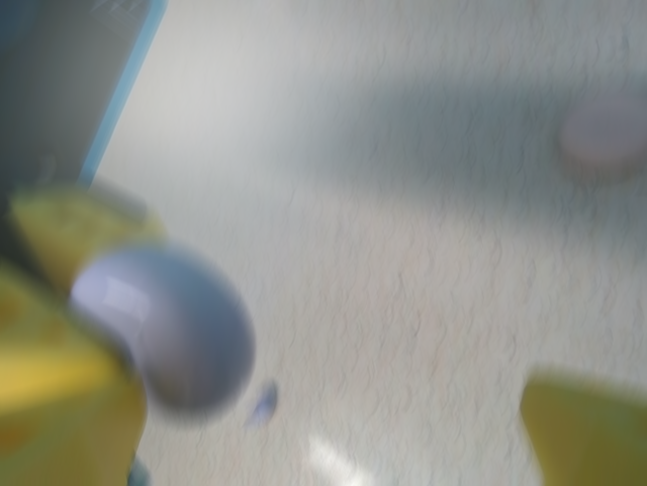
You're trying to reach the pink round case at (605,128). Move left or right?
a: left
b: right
b
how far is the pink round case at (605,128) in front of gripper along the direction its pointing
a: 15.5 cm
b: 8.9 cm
a
